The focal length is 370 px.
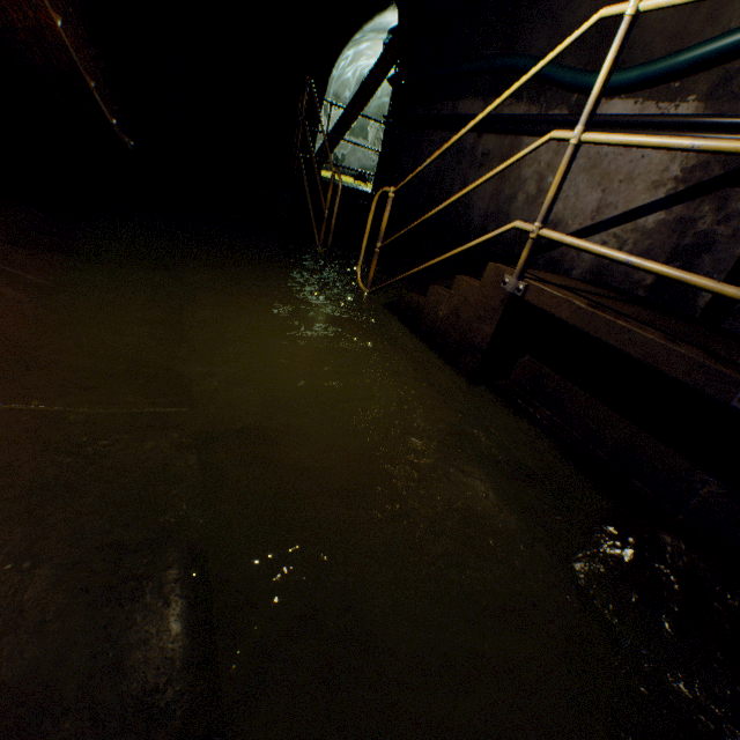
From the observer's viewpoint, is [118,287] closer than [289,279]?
Yes

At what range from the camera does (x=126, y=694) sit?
33.6 inches

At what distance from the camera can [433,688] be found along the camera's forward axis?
3.71ft

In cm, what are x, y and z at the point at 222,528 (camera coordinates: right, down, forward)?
(-56, 61, 141)

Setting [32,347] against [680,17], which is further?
[680,17]

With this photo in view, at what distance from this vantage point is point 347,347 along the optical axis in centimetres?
310

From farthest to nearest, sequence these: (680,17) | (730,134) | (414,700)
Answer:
(680,17)
(730,134)
(414,700)

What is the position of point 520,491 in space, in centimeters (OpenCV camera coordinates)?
(83, 67, 204)

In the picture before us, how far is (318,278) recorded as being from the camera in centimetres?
466

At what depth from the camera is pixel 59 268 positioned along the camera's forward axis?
2523 mm

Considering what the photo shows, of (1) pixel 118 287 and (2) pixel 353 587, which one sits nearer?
(2) pixel 353 587

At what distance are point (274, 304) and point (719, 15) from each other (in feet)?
12.4

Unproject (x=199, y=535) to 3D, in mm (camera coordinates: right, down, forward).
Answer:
(-570, 555, 1237)

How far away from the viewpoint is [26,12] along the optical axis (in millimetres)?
1805

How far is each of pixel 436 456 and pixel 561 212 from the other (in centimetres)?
275

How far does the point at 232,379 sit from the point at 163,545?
48.4 inches

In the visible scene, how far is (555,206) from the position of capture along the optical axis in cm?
350

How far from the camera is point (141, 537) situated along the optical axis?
3.86 feet

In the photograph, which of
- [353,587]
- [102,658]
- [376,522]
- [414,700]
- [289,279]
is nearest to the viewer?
[102,658]

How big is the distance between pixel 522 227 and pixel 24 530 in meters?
2.51

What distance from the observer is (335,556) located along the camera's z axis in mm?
1431

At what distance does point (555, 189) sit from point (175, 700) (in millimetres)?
2497

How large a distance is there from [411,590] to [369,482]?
1.74ft
